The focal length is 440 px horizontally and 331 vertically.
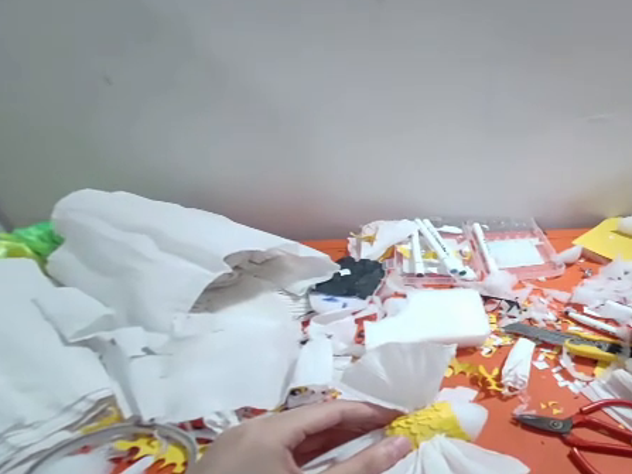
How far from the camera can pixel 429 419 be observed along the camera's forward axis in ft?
0.733

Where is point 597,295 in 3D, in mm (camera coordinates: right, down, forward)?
(272, 76, 386)

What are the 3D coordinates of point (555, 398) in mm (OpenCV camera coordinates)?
(174, 167, 297)

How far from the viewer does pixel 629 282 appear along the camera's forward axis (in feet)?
1.286

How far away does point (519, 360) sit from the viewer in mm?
329

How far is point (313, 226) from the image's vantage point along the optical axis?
63.4 cm

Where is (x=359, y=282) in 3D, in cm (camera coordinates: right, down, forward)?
(4.3, 6.2, 48.4)

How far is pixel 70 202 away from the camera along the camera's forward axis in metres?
0.551

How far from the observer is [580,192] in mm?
561

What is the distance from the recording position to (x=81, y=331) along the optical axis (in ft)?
1.399

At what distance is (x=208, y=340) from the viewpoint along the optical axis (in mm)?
414

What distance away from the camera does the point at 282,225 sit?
640 mm
